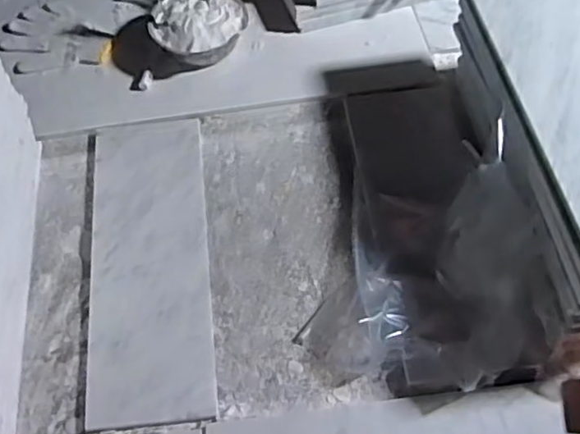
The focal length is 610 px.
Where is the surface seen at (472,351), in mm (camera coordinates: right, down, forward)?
(205, 153, 675)

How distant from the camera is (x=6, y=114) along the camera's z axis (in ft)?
2.624

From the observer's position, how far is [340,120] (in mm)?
946

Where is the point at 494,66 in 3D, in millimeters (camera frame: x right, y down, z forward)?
(248, -178, 786)

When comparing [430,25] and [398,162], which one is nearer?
[398,162]

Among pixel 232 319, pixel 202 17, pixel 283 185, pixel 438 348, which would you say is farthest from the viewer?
pixel 202 17

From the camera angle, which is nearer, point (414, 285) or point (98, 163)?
point (414, 285)

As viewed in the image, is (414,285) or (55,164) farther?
(55,164)

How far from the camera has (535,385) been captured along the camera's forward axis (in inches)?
27.32

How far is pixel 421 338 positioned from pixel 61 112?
2.096 feet

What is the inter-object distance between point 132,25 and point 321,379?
2.151 feet

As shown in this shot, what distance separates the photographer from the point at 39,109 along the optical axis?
38.06 inches

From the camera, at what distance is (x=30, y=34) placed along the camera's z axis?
1.053 m

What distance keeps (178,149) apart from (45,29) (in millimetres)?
351

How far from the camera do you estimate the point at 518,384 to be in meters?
0.695

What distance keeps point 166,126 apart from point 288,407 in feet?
1.529

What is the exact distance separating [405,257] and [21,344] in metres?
0.498

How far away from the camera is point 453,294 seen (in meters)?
0.745

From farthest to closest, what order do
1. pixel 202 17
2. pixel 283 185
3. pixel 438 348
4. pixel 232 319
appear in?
pixel 202 17 → pixel 283 185 → pixel 232 319 → pixel 438 348

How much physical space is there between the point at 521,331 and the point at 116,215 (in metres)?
0.541

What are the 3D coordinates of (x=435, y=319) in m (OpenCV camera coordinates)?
(0.174, 0.125, 0.724)

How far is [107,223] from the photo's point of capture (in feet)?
2.737

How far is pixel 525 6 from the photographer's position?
0.814 metres
